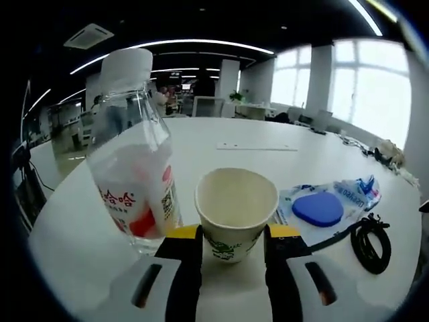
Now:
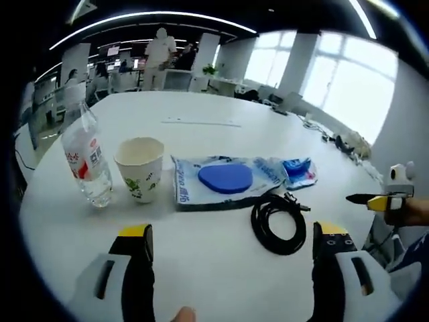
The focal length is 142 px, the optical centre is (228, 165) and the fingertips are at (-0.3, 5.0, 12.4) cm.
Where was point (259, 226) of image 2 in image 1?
[369, 251]
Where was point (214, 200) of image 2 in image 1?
[324, 235]
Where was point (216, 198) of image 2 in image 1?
[323, 233]
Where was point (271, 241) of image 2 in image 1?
[374, 262]
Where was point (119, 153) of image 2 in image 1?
[203, 195]
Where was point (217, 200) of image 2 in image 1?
[328, 236]
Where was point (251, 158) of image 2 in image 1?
[330, 184]
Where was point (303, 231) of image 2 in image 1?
[388, 247]
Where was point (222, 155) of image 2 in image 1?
[304, 184]
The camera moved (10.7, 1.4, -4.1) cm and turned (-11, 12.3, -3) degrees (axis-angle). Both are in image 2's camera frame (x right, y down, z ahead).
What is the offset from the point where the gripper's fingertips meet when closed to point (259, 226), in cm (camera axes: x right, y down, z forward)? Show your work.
Match in image 1: (369, 251)
Lens distortion: too large to triangulate
Depth ≈ 19.9 cm
Right of the camera ≈ 4.7 cm
Down from the camera ≈ 9.4 cm
From the fingertips = (right, down, depth) − fingertips = (4.7, 9.4, 19.9) − (-0.3, 5.0, 12.4) = (5.0, 4.4, 7.5) cm
Between the fingers? no
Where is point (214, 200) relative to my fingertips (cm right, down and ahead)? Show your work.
Match in image 1: (324, 235)
Lens distortion: too large to triangulate
Depth ≈ 21.7 cm
Right of the camera ≈ -2.3 cm
Down from the camera ≈ 5.4 cm
From the fingertips = (right, down, depth) − fingertips = (-2.3, 5.4, 21.7) − (-0.3, 5.0, 12.4) = (-2.0, 0.4, 9.3) cm
Between the fingers? no
